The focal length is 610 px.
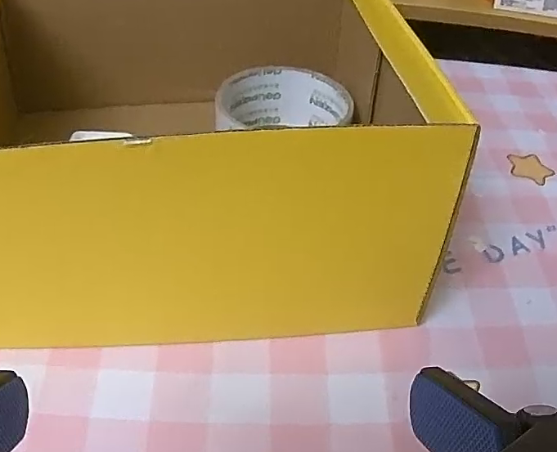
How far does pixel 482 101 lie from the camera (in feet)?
1.52

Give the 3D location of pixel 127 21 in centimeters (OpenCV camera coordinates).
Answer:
(-9.7, -13.4, 37.5)

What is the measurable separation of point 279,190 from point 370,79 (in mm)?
143

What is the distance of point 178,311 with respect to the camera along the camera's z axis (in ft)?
0.86

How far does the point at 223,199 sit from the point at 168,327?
7.9cm

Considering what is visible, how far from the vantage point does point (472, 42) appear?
0.60 m

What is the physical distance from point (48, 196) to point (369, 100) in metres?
0.20

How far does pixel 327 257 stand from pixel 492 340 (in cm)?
10.7

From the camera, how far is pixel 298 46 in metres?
0.40

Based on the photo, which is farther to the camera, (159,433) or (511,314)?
(511,314)

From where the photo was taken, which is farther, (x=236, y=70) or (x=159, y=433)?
(x=236, y=70)

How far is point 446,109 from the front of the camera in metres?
0.23

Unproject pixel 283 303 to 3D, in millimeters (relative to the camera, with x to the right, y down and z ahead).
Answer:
(2, 34, 267)

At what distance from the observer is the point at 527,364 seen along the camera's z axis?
0.28 meters

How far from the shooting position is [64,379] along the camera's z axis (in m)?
0.26

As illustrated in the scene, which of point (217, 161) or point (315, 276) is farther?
point (315, 276)

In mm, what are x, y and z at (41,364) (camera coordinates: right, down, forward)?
(-110, 65, 264)

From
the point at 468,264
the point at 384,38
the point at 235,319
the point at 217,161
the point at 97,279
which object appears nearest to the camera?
the point at 217,161

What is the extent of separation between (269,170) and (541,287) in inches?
7.51

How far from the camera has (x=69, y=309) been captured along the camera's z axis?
0.25 meters

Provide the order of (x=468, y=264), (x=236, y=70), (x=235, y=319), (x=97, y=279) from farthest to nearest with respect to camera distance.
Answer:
1. (x=236, y=70)
2. (x=468, y=264)
3. (x=235, y=319)
4. (x=97, y=279)

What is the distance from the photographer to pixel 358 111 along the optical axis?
367 millimetres

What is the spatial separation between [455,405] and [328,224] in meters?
0.13
